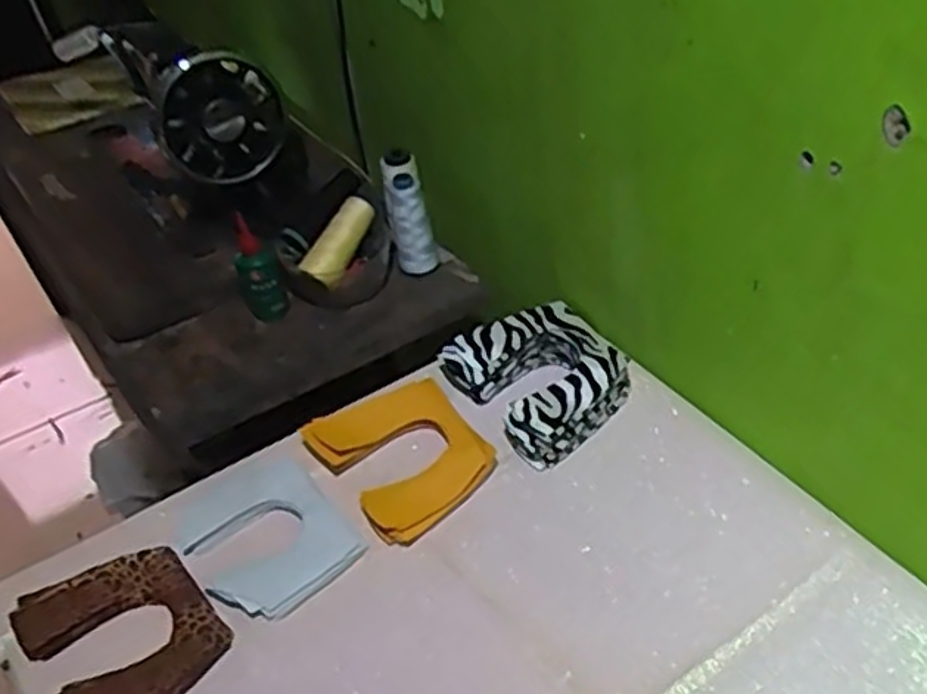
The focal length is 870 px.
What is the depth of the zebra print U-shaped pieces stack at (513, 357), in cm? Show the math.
Edges: (474, 327), (585, 441)
Actual size ≈ 15.5 cm
Apparent size = √((585 − 474)² + (441 − 327)²) = 159 px
Distance from the camera = focal length × actual size / apparent size = 870 × 15.5 / 159 = 84.8 cm
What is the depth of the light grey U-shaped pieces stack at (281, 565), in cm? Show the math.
Edges: (204, 589), (327, 496)
Actual size ≈ 13.0 cm
Apparent size = √((327 − 204)² + (589 − 496)²) = 154 px
Distance from the camera = focal length × actual size / apparent size = 870 × 13.0 / 154 = 73.4 cm
